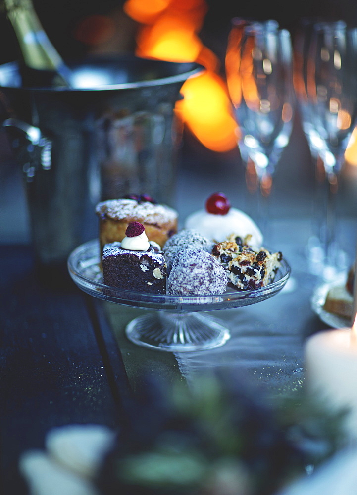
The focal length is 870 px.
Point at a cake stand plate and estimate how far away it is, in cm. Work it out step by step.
Pixel: (169, 309)
Edge pixels: (76, 283), (274, 295)
Span in pixels = sqrt((274 - 76)^2 + (295 - 283)^2) = 198 px
Actual span ≈ 16.4 cm
Depth = focal length * actual span / span in pixels = 870 * 16.4 / 198 = 72.1 cm
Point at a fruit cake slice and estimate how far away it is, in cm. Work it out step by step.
Pixel: (246, 263)
Edge pixels: (213, 247), (275, 276)
Span in pixels = sqrt((275 - 213)^2 + (276 - 247)^2) = 68 px
Actual span ≈ 5.4 cm
Depth = focal length * actual span / span in pixels = 870 * 5.4 / 68 = 69.1 cm
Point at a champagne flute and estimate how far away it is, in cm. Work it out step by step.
Pixel: (311, 136)
Edge pixels: (301, 19), (319, 269)
Span in pixels = sqrt((319 - 301)^2 + (269 - 19)^2) = 251 px
Actual span ≈ 25.2 cm
Depth = focal length * actual span / span in pixels = 870 * 25.2 / 251 = 87.3 cm
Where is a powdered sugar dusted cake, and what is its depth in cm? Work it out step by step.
Pixel: (135, 213)
Edge pixels: (98, 217), (177, 220)
Span in pixels = sqrt((177 - 98)^2 + (220 - 217)^2) = 79 px
Actual span ≈ 6.8 cm
Depth = focal length * actual span / span in pixels = 870 * 6.8 / 79 = 74.9 cm
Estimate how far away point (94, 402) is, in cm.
63.7
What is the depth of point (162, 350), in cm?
70.5
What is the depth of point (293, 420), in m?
0.580
